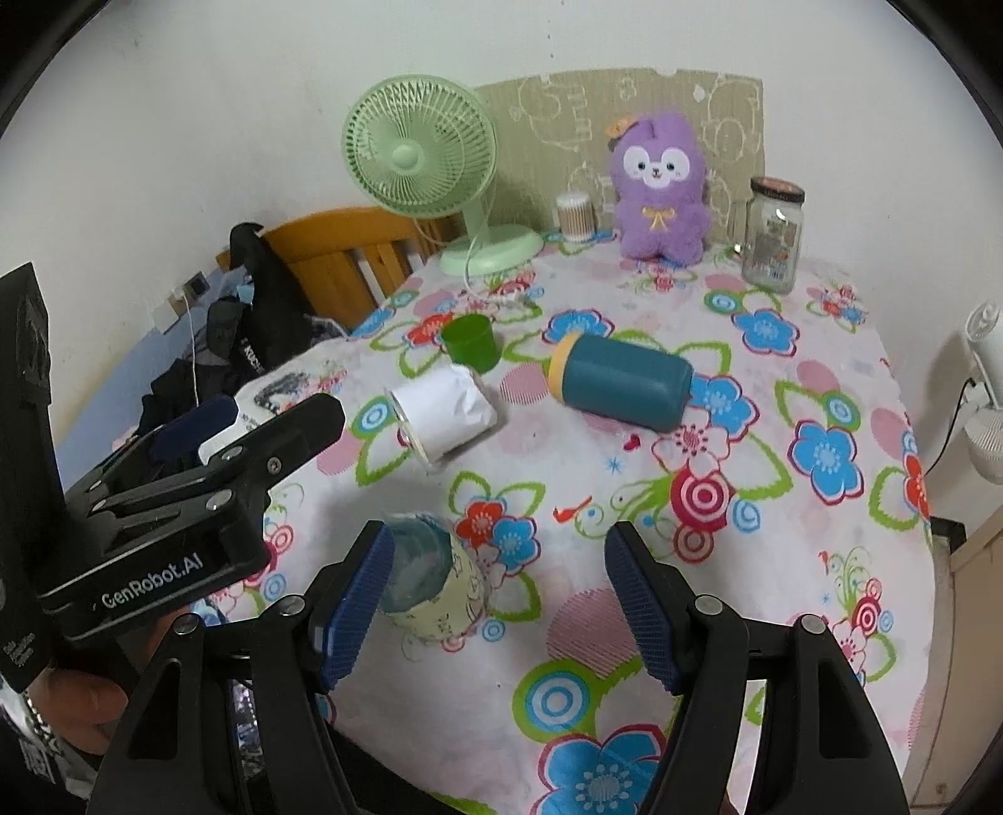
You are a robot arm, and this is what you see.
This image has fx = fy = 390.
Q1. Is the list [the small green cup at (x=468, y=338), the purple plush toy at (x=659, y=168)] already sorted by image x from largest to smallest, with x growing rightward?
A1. No

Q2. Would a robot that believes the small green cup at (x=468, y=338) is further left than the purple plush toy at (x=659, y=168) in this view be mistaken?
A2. No

